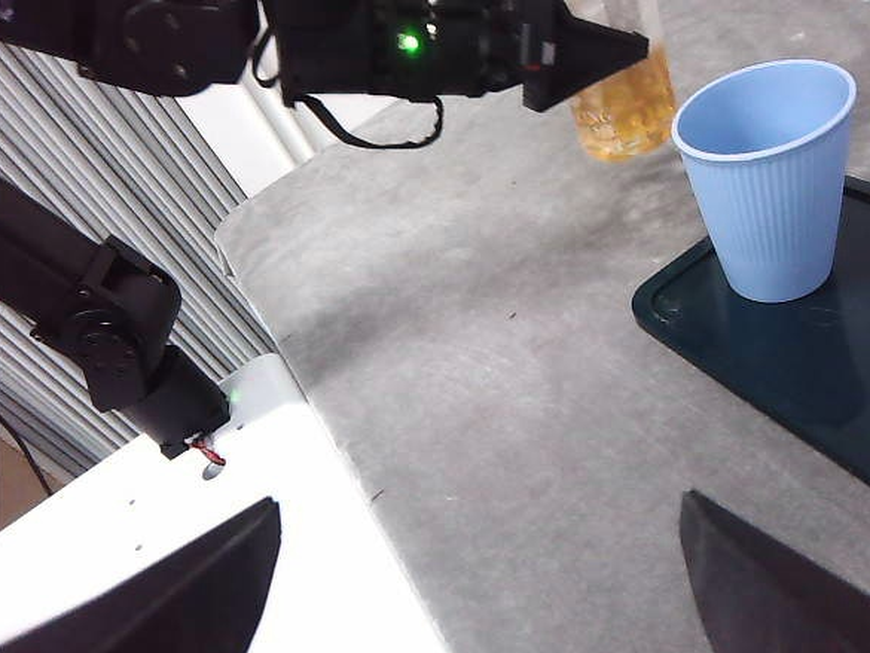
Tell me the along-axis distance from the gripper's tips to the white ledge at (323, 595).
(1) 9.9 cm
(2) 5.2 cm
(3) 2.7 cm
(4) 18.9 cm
(4)

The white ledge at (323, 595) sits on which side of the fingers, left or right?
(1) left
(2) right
(1)

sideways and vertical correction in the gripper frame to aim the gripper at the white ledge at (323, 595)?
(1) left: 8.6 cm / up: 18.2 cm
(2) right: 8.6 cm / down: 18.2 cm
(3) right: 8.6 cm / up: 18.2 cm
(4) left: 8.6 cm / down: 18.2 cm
(4)

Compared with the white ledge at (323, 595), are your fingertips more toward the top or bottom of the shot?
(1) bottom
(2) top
(2)

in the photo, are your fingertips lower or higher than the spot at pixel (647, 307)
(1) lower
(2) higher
(1)

